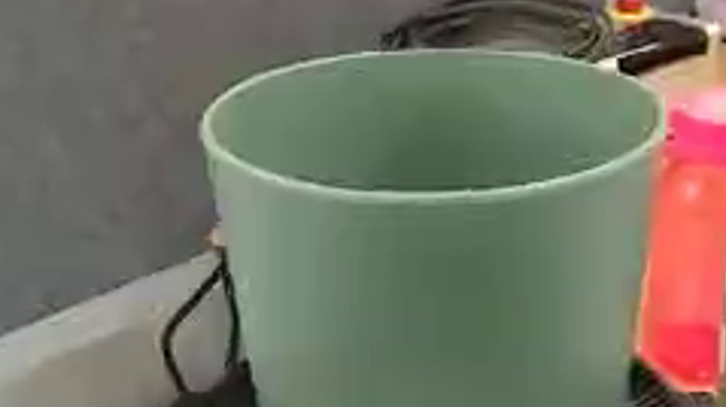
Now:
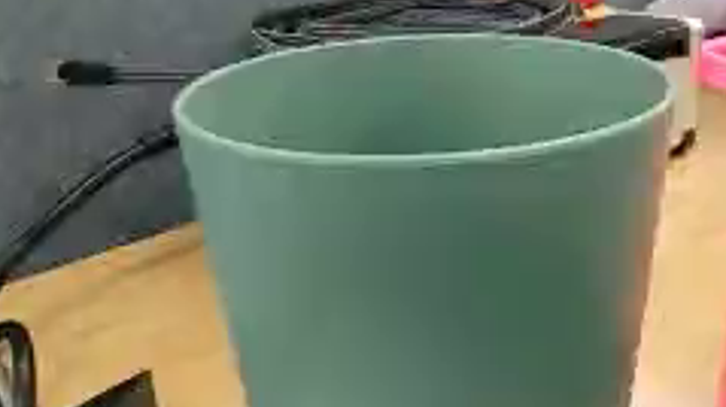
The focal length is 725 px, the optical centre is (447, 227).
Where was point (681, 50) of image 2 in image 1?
[704, 49]
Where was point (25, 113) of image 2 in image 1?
hidden
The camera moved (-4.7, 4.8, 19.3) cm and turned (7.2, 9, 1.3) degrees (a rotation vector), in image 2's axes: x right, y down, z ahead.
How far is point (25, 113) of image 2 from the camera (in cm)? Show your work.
In image 1: hidden, so can't triangulate
Depth by eye ≈ 42.6 cm
